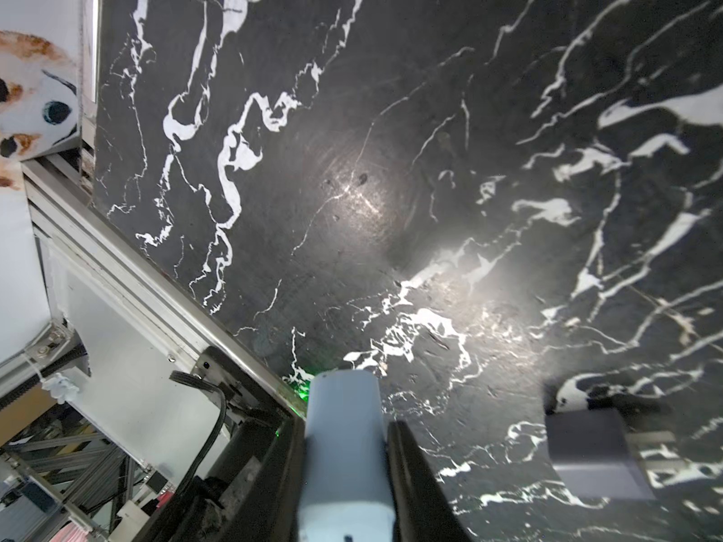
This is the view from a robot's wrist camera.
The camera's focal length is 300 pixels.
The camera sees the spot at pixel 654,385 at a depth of 14.4 cm.
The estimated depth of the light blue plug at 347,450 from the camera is 8.4 cm.
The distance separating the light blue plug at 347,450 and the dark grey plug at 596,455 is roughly 12.9 cm.
